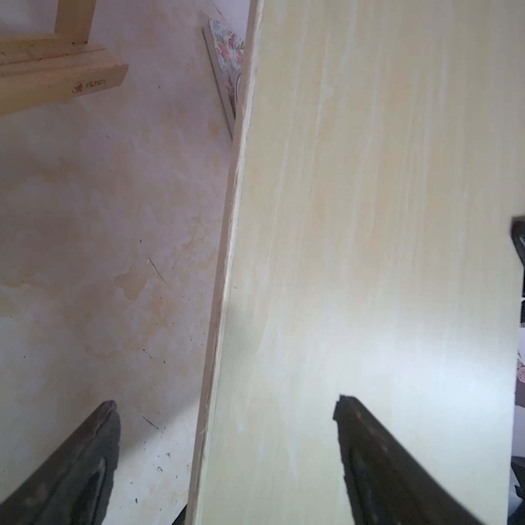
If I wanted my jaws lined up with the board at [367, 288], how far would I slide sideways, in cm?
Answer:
right by 7.6 cm
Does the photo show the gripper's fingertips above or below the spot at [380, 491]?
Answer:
above
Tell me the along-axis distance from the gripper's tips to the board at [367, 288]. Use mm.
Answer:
69 mm
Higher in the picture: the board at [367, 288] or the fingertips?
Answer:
the board at [367, 288]
